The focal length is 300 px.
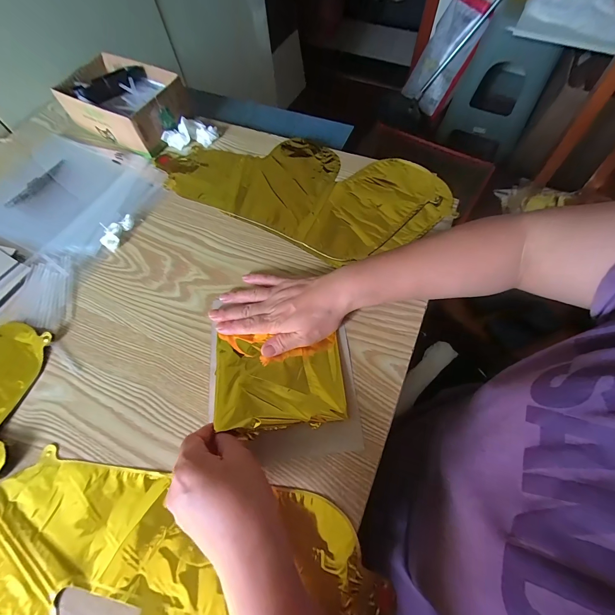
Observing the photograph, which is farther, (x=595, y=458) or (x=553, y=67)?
(x=553, y=67)

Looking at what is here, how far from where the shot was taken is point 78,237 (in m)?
0.452

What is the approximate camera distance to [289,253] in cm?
41.8

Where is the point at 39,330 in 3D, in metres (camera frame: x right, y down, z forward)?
(-0.341, 0.030, 0.382)

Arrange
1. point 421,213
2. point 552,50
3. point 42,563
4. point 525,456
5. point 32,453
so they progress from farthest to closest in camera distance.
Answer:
point 552,50
point 421,213
point 32,453
point 42,563
point 525,456

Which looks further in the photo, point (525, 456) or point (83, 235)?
point (83, 235)

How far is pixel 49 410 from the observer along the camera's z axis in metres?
0.345

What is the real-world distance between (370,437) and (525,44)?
6.075 feet

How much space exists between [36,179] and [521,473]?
740 millimetres

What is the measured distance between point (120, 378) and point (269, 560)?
26.5 centimetres

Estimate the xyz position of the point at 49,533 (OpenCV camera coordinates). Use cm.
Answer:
(-24.7, 21.7, 28.7)

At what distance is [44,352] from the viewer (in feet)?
1.226

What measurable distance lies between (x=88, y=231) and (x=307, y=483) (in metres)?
0.469

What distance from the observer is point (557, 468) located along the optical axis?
0.593 feet

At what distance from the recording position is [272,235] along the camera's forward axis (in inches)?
17.07

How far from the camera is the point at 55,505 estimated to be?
0.978ft

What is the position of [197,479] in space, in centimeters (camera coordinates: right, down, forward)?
(-8.2, 12.9, 22.5)

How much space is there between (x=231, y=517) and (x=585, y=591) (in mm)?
197

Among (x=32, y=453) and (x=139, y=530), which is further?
(x=32, y=453)

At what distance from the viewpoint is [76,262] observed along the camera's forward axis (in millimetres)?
431

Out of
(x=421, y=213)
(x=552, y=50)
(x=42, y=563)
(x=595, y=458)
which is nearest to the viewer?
(x=595, y=458)

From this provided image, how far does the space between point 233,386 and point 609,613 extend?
290 millimetres

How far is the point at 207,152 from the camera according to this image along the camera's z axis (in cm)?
50.8
